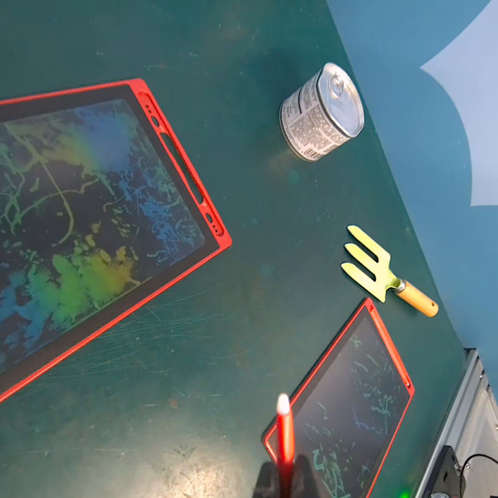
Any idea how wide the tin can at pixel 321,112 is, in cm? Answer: 9.2 centimeters or so.
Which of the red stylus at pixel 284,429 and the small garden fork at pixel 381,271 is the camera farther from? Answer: That would be the small garden fork.
